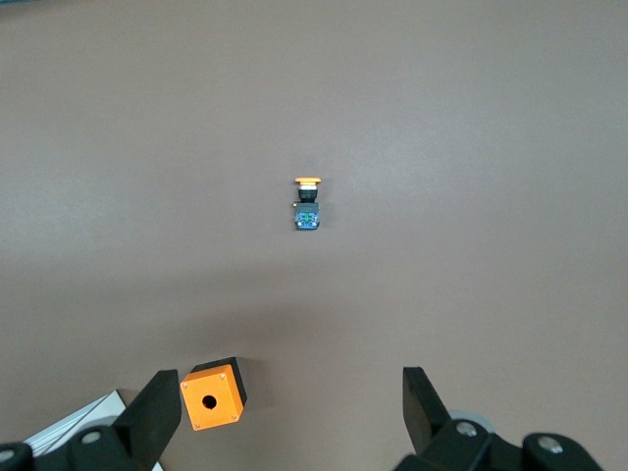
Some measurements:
The yellow-capped button located at [308, 206]: nearer than 28 centimetres to the end effector's fingertips?
Answer:
No.
